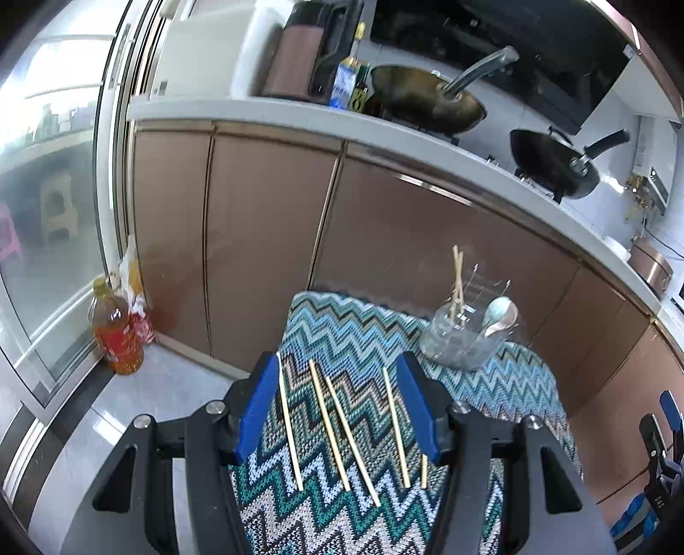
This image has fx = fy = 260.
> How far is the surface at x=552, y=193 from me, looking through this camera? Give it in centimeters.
Close to 55.8 centimeters.
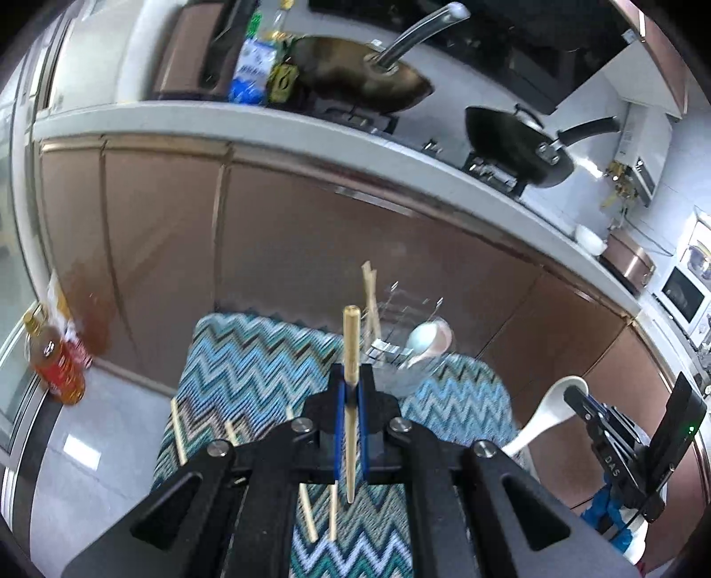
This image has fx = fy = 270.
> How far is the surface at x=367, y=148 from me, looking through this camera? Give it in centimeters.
Close to 30.5 centimeters.
